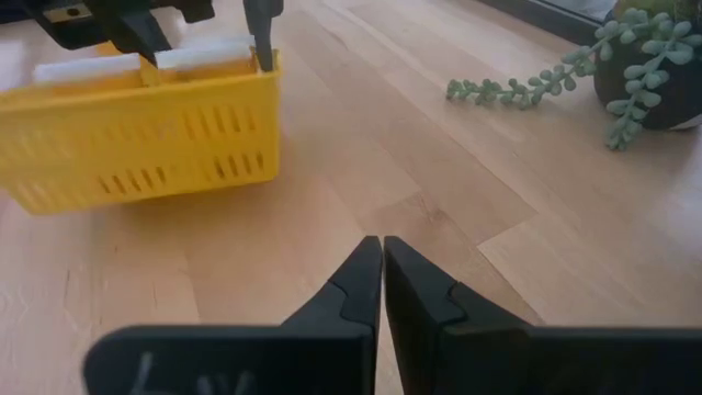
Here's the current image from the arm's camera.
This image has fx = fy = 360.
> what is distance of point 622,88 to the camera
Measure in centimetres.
23.6 cm
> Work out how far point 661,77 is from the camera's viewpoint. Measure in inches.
8.1 in
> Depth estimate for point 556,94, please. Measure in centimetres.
26.7 cm
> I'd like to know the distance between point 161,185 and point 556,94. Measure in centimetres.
27.7 cm
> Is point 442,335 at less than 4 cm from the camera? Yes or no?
no
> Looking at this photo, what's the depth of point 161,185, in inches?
7.6 in
